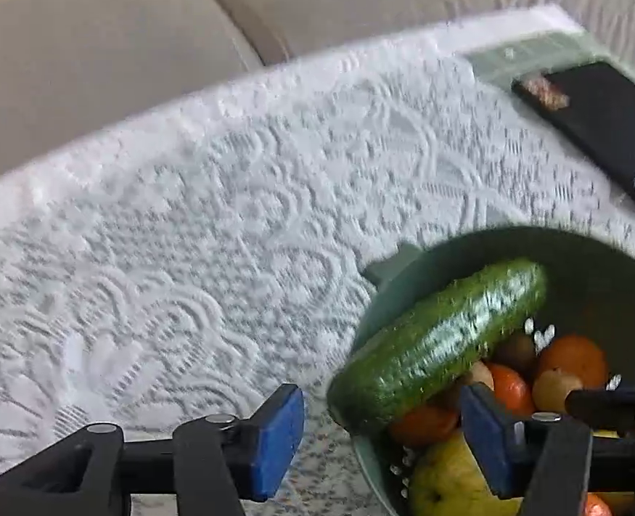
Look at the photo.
- Need the camera-distance difference: the surface at (172, 388) minus the cucumber at (443, 340).
- around 10.0 centimeters
- which of the surface at (3, 161) and the surface at (65, 13) does the camera see from farther away
- the surface at (65, 13)
- What's the 3D distance the cucumber at (443, 340) to the surface at (443, 355)?
- around 0.7 centimeters
- Compute the norm of the vector from the surface at (172, 388) to the surface at (3, 161).
- around 35.0 centimeters
